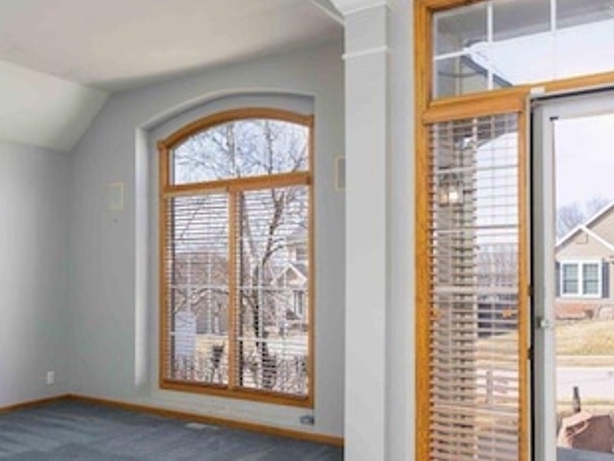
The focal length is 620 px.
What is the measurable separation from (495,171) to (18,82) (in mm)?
4239

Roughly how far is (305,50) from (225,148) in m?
1.19

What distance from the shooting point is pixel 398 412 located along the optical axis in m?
3.36

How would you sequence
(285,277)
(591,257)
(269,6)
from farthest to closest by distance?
1. (285,277)
2. (269,6)
3. (591,257)

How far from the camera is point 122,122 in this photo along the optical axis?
20.2 ft

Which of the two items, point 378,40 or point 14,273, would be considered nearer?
point 378,40

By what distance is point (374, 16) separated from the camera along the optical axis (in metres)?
3.48

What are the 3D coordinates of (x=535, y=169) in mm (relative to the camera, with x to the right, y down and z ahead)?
(1120, -296, 3278)

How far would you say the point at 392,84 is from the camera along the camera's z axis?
11.4 feet

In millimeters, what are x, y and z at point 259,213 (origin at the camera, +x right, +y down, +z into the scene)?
(-451, -146, 5538)

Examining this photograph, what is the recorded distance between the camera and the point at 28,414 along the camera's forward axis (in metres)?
5.56

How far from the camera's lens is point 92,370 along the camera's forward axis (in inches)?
243

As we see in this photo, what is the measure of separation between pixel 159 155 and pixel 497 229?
12.4ft

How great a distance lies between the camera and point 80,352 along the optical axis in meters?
6.27

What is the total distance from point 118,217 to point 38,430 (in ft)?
7.21

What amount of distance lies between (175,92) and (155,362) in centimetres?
264

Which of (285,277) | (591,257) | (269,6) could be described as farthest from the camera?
(285,277)

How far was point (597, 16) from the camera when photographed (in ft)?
10.4

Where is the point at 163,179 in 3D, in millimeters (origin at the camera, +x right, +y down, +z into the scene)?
(-1448, -502, 6049)

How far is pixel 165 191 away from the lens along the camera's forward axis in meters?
6.03

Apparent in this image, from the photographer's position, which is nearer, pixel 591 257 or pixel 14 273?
pixel 591 257

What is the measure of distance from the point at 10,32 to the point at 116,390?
348cm

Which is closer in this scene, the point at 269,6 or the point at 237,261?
the point at 269,6
